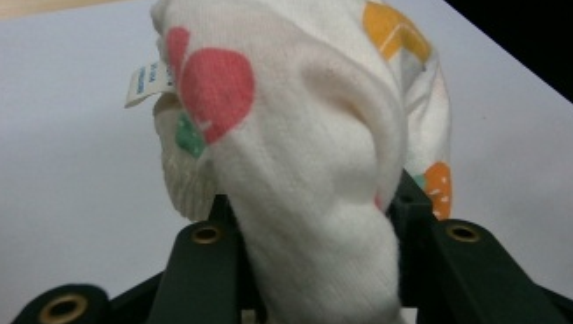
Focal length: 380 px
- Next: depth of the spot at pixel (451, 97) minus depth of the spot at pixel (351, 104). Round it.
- 0.35 m
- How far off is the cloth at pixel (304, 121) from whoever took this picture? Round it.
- 0.06 m
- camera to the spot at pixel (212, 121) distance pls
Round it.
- 0.06 m
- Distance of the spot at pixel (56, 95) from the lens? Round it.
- 0.29 m
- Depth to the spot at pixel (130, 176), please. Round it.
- 0.27 m
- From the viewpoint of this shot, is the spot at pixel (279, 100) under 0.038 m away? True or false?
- false
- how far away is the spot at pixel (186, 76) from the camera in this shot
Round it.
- 0.07 m
